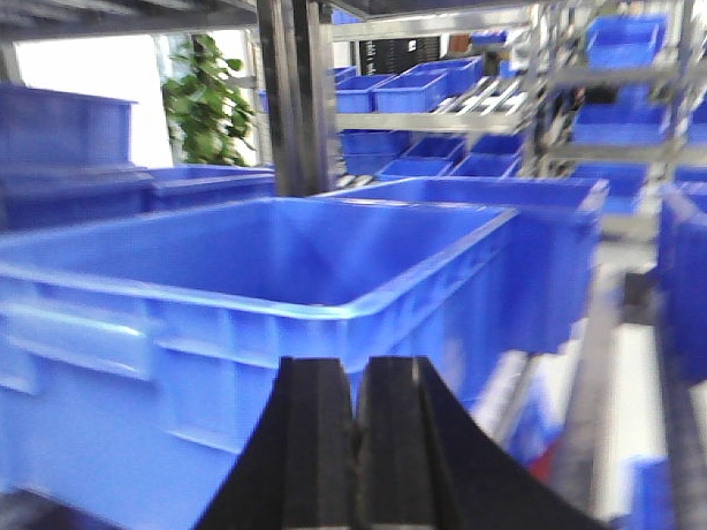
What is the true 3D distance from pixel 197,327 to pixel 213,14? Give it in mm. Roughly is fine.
The direct distance between pixel 197,327 and pixel 213,14 works out to 879 mm.

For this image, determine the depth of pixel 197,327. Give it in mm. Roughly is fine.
Pixel 197,327 lies at roughly 275 mm from the camera.

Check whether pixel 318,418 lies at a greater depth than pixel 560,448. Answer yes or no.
no

